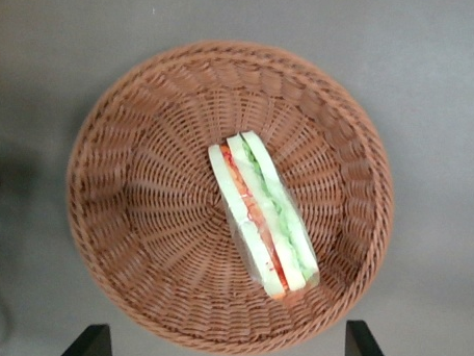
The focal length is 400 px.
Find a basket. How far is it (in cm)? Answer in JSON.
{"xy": [134, 251], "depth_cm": 40.9}
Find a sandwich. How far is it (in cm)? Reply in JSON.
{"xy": [264, 213], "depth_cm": 32.2}
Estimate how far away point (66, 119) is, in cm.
39.4
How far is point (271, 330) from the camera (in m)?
0.40
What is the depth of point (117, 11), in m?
0.37
